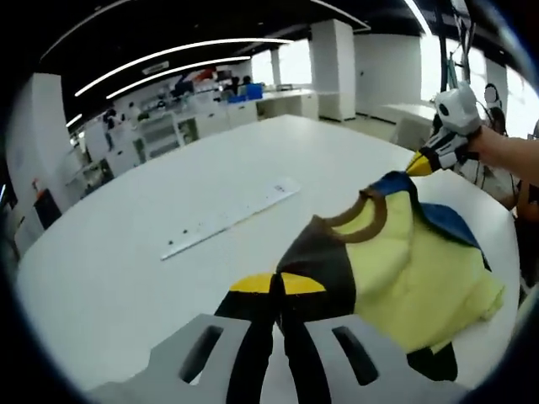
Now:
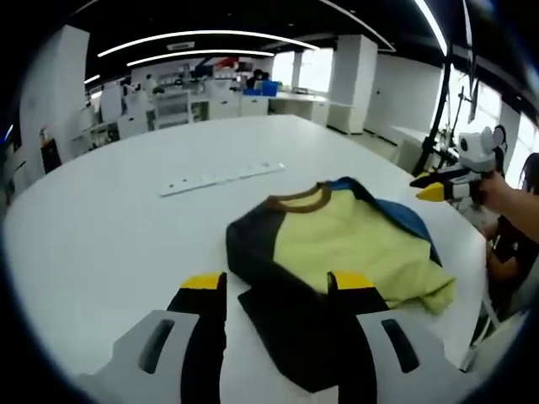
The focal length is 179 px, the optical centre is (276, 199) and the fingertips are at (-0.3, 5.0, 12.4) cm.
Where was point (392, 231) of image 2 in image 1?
[445, 245]
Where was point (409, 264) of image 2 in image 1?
[471, 284]
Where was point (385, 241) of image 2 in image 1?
[443, 261]
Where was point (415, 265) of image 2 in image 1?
[476, 283]
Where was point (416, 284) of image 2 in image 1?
[477, 303]
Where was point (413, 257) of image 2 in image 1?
[471, 273]
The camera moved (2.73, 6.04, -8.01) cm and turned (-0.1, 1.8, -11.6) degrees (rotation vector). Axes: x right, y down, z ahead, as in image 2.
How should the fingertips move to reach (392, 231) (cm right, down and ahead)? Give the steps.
In image 1: (445, 245)
Lens distortion: too large to triangulate
Depth by eye: about 27.0 cm
Right of the camera: about 21.0 cm
Down from the camera: about 5.9 cm
Offset = (right, down, depth) - fingertips = (21.0, 5.9, 27.0) - (-0.3, 5.0, 12.4) = (21.3, 0.9, 14.6) cm
Between the fingers? no
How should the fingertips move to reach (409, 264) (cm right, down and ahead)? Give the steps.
In image 1: (471, 284)
Lens distortion: too large to triangulate
Depth by eye: about 17.8 cm
Right of the camera: about 17.8 cm
Down from the camera: about 8.8 cm
Offset = (right, down, depth) - fingertips = (17.8, 8.8, 17.8) - (-0.3, 5.0, 12.4) = (18.1, 3.8, 5.4) cm
Between the fingers? no
